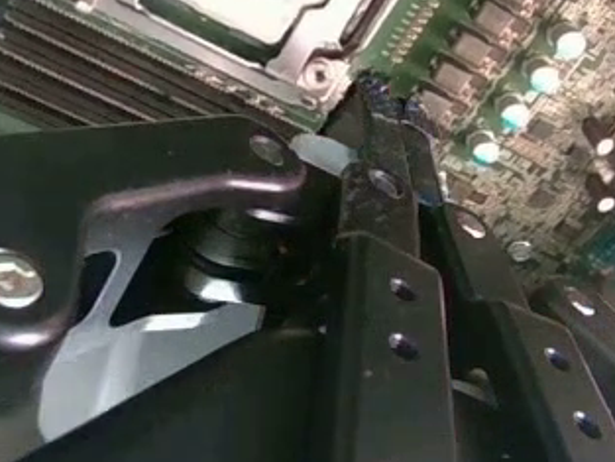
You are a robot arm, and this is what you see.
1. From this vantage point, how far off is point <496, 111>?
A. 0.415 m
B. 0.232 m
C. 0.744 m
B
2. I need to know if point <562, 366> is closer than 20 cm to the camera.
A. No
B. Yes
B
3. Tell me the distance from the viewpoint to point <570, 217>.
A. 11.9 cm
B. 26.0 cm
B
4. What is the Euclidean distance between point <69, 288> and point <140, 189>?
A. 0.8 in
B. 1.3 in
A
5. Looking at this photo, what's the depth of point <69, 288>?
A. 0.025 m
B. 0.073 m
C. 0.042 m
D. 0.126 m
B
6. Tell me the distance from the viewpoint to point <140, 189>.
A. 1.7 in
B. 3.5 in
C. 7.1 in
B
